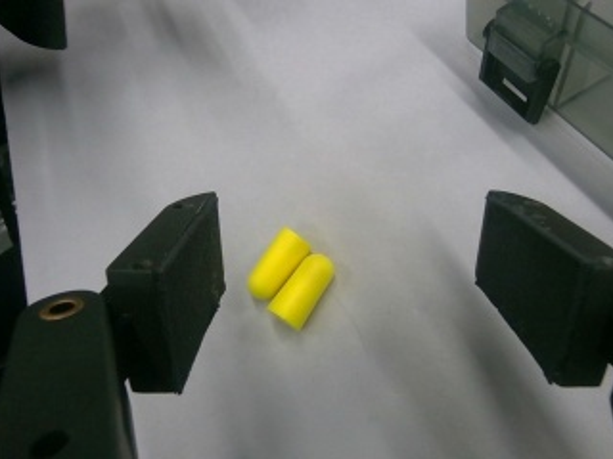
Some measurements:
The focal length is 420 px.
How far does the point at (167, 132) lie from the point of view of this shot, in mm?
Around 194 mm
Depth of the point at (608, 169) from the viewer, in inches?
Around 4.9 in
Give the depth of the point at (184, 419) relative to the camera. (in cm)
Around 13.3 cm
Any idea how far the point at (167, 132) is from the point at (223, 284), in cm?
Around 11.5 cm
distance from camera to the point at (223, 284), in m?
Around 0.104 m
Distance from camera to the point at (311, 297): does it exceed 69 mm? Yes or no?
Yes
